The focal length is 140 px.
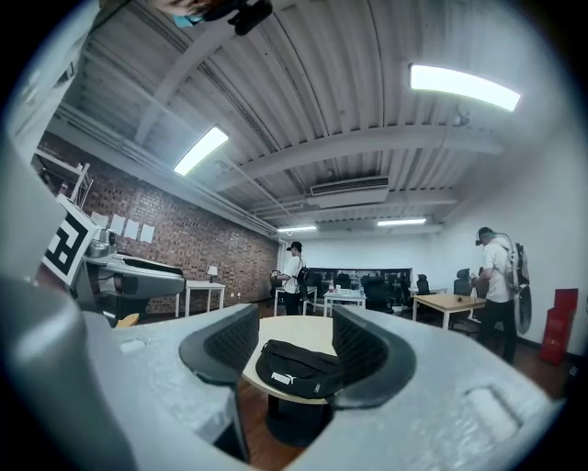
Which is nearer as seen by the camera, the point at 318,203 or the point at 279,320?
the point at 279,320

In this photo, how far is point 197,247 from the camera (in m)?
2.67

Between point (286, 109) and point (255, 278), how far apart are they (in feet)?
14.30

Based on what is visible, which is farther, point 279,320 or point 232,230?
point 232,230

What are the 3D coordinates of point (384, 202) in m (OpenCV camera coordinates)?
(1.983, -0.746, 2.751)

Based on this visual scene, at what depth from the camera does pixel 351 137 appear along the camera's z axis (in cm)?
153.1

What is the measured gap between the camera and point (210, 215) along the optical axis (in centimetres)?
300.4

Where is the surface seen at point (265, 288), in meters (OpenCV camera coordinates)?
(-1.088, 1.894, 4.770)

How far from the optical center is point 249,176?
87.95 inches

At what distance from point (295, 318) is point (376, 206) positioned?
2870 millimetres

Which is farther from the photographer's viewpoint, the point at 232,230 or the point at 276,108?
the point at 232,230

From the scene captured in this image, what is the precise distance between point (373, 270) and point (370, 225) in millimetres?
1483

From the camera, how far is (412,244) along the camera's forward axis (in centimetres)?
369.7

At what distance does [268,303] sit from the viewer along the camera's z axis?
4260 mm

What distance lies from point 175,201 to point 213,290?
7.028ft

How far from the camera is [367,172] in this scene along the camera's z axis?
2.31m

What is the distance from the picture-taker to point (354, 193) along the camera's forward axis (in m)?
2.45
